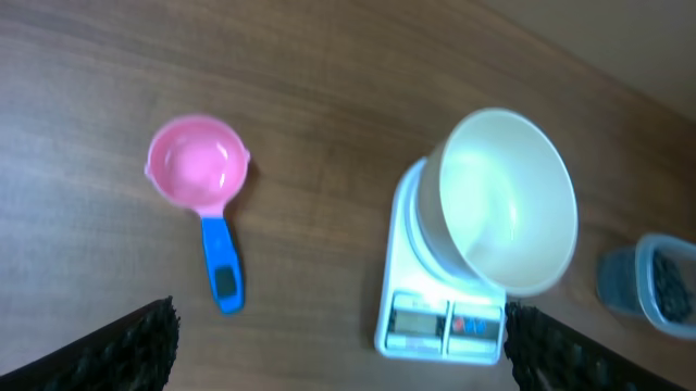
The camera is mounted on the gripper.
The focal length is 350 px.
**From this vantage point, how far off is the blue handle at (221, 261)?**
29.0cm

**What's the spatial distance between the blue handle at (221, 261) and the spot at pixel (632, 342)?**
57.1cm

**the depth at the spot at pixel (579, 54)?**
56.9cm

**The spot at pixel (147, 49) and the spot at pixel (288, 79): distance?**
13.0cm

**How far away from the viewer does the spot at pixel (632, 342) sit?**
49.7cm

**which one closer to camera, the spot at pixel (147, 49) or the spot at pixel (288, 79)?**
The spot at pixel (147, 49)

